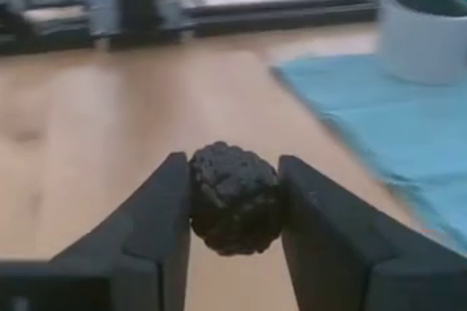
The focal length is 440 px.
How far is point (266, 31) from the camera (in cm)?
60.1
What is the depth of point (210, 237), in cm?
9.8
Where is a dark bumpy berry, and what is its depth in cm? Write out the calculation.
Position in the image: (237, 196)
Edge pixels: (235, 147), (239, 254)
Size in pixels = √((239 − 235)² + (254 − 147)²) = 107 px
Actual size ≈ 2.5 cm
Depth = focal length × actual size ÷ size in pixels = 440 × 2.5 ÷ 107 = 10.3 cm
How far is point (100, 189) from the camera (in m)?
0.313
